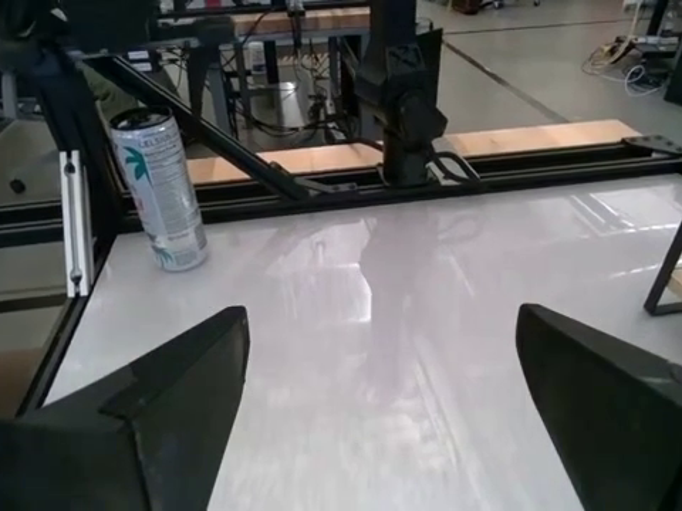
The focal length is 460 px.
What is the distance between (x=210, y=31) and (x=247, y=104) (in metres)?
2.499

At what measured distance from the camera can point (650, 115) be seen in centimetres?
281.0

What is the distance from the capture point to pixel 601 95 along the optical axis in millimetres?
3094

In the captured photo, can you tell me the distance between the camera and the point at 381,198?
1.877 feet

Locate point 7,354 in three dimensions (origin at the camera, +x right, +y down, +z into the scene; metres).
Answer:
(-0.294, 0.087, 0.402)

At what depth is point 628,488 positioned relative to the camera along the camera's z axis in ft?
0.236

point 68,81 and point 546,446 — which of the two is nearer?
point 546,446

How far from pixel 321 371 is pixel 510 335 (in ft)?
0.538

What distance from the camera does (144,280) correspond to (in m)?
0.475

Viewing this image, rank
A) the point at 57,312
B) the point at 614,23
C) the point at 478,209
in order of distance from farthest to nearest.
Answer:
1. the point at 614,23
2. the point at 478,209
3. the point at 57,312

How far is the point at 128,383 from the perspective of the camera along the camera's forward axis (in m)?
0.068

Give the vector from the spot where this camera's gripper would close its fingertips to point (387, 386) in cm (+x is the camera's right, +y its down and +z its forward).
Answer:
(2.5, 8.3, 24.6)

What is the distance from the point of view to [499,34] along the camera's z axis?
4350 mm

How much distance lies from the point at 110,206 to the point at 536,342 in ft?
1.743

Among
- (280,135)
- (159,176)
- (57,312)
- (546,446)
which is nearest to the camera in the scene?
(546,446)

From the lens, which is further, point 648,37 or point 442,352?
point 648,37

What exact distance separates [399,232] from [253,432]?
28.2 centimetres

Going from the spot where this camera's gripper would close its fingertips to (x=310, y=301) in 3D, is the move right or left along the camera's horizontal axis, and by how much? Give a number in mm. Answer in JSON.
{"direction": "left", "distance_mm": 40}

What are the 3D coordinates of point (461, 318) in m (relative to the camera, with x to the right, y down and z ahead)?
(0.107, 0.056, 0.411)

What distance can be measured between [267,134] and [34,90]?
2117 mm

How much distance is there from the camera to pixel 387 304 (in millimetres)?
431

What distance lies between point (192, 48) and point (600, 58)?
4.145m

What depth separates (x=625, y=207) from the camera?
54.4cm

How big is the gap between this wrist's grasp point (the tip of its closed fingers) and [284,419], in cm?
25.4

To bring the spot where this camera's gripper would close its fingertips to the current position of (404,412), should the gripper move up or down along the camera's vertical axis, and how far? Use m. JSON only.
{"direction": "down", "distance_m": 0.097}

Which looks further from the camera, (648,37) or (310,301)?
(648,37)

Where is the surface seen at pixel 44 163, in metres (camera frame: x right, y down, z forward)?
(-1.716, -0.530, 2.645)
